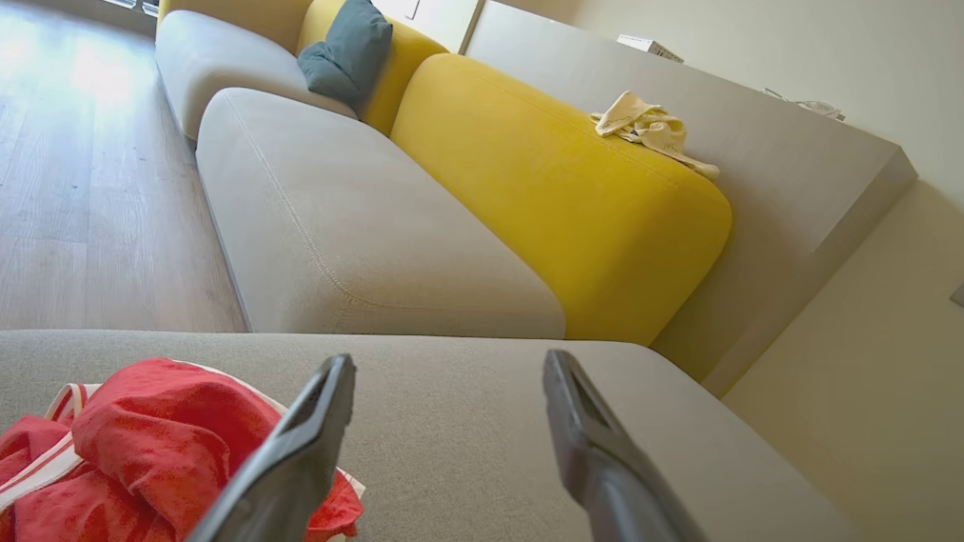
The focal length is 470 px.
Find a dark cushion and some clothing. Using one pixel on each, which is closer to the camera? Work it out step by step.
Dark cushion: pixel (342, 63), depth ≈ 166.6 cm
Clothing: pixel (58, 536), depth ≈ 19.4 cm
Depths: 19.4 < 166.6
Closer to the camera: clothing
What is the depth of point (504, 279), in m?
0.906
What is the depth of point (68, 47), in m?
2.042
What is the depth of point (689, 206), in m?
0.925
